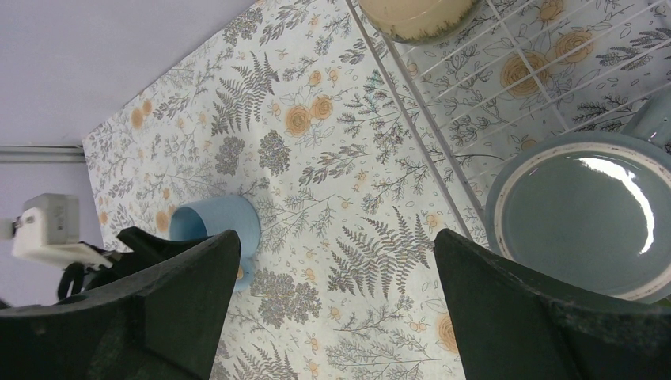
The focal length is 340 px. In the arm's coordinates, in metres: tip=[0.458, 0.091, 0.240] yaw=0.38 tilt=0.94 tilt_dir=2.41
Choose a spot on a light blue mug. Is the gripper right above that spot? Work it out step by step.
Light blue mug: pixel (203, 218)
Where the gripper would land: (461, 198)
Error right in the picture ≈ -0.294 m
Error up in the picture ≈ -0.028 m
Picture right, in the arm's axes = (cos(yaw), sin(yaw)) = (cos(0.38), sin(0.38)) = (0.929, 0.371)
Picture up, in the arm's axes = (-sin(yaw), cos(yaw)) = (-0.371, 0.929)
Move = error right · picture right + error up · picture up = -0.294 · (0.929, 0.371) + (-0.028) · (-0.371, 0.929) = (-0.263, -0.135) m
Goal = tip + move = (0.458, 0.091) + (-0.263, -0.135) = (0.195, -0.044) m
Length of the move = √((-0.263)² + (-0.135)²) = 0.296 m
Lined up (within 0.02 m)? 0.296 ≥ 0.02, so no
